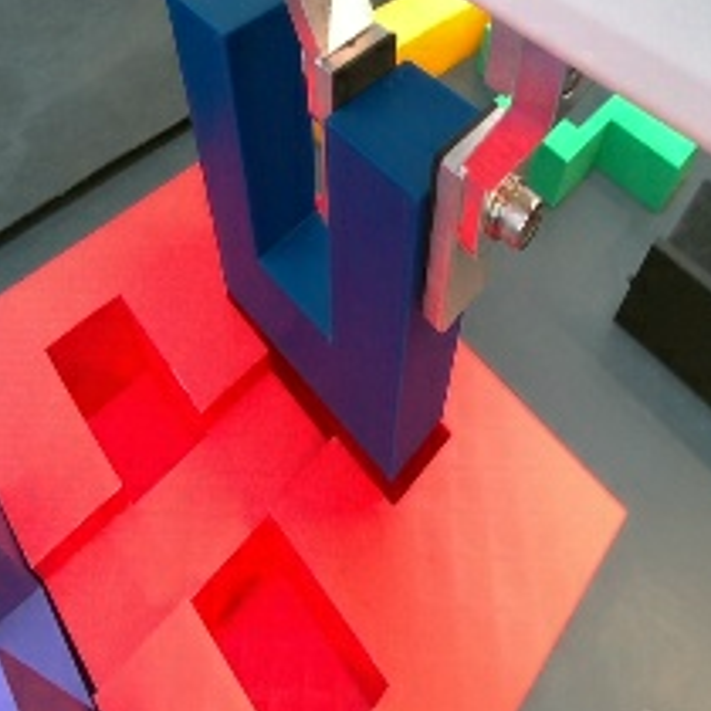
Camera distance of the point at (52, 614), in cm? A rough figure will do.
18 cm
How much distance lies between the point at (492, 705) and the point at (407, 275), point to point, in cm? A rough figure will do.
11 cm
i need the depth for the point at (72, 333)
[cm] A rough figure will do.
22 cm
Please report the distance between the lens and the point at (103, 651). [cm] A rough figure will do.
18 cm
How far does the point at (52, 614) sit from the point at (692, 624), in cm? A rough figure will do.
26 cm
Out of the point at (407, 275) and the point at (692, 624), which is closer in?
The point at (407, 275)
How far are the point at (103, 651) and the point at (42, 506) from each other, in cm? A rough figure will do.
4 cm
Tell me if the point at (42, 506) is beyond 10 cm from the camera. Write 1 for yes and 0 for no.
1
